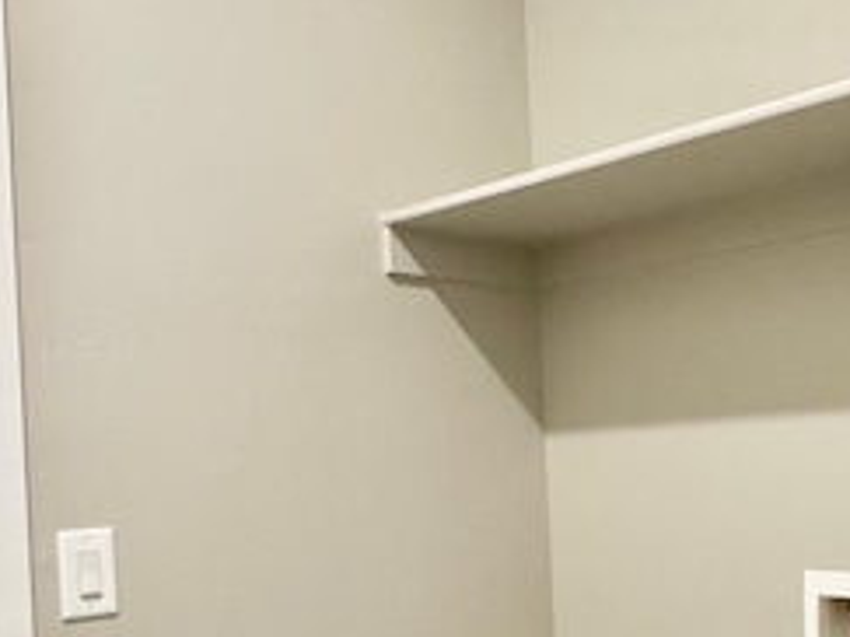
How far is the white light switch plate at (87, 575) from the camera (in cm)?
168.9
